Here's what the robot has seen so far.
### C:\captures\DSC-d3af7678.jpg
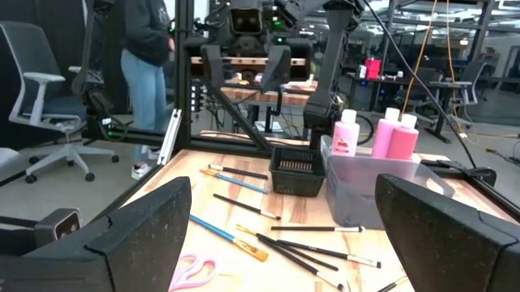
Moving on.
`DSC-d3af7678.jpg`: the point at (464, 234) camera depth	0.072 m
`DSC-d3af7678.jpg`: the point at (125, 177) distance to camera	2.457 m
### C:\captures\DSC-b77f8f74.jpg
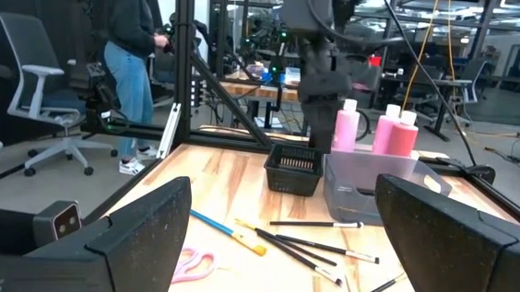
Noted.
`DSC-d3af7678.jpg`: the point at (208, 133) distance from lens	0.930 m
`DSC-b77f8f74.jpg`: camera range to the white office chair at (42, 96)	2.128 m
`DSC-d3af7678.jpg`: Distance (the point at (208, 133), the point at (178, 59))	0.268 m
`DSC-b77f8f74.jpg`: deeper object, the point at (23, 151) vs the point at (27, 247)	the point at (23, 151)
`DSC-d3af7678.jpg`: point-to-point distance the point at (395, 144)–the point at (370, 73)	3.375 m
